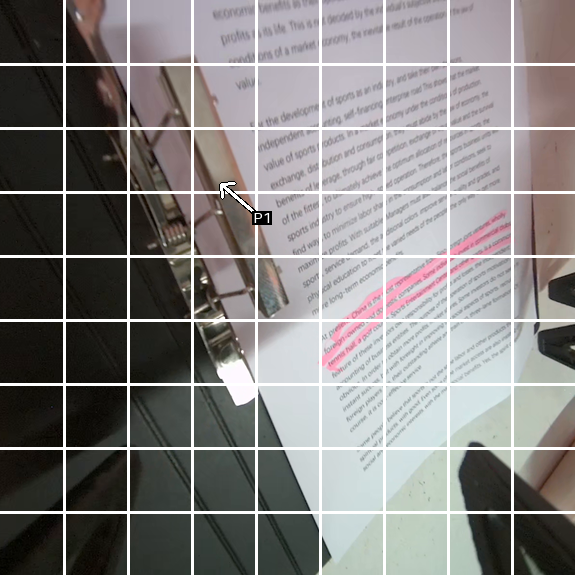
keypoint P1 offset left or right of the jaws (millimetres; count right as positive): -19
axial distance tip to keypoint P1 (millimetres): 28
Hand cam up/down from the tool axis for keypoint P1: up
